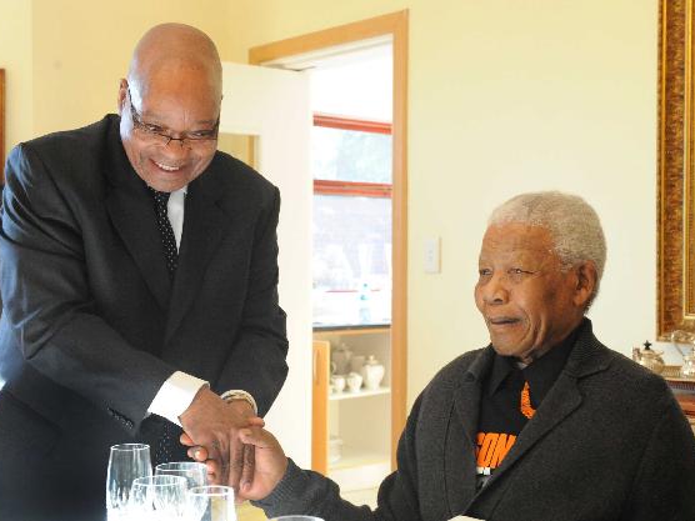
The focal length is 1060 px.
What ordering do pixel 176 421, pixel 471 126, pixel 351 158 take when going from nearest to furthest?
pixel 176 421 < pixel 471 126 < pixel 351 158

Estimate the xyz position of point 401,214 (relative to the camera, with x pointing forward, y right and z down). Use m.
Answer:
(3.84, 0.20, -0.17)

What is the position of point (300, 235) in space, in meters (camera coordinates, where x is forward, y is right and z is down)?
(4.53, -0.20, -0.11)

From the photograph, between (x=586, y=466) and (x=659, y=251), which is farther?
(x=659, y=251)

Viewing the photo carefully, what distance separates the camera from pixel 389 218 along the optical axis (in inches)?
282

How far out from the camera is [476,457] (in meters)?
1.83

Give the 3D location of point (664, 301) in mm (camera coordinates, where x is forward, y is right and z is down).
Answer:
(2996, 901, 117)

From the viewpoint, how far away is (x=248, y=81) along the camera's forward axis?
4.31 meters

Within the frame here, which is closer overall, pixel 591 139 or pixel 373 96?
pixel 591 139

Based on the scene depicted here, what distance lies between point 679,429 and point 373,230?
211 inches

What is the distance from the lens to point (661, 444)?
1.70 meters

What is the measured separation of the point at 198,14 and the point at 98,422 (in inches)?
119

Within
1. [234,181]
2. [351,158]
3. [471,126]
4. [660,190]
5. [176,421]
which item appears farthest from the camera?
[351,158]

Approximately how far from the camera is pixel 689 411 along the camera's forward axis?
87.7 inches

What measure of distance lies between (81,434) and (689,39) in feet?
6.56

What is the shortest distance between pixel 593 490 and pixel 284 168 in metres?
2.96

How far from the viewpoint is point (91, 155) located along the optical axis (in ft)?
6.45

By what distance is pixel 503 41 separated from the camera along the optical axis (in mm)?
3489

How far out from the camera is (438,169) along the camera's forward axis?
12.2 feet

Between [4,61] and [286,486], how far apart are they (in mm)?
2950

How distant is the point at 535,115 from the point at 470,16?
18.0 inches

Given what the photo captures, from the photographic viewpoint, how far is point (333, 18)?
4137 millimetres

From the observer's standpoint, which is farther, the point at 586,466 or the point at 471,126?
the point at 471,126
